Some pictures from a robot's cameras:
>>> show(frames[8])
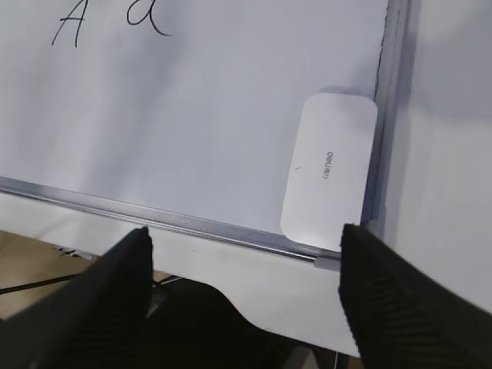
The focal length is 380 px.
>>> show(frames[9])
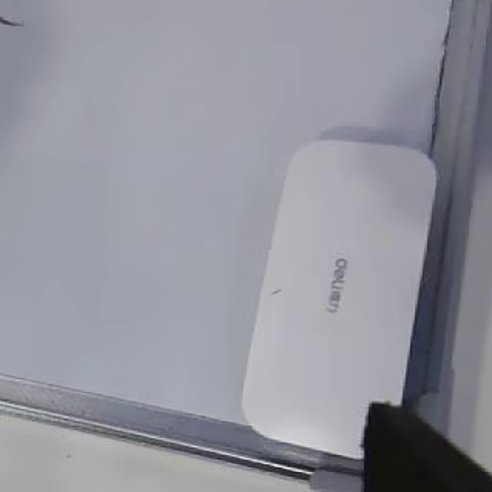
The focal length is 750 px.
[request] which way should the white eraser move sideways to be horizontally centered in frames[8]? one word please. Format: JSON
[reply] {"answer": "left"}
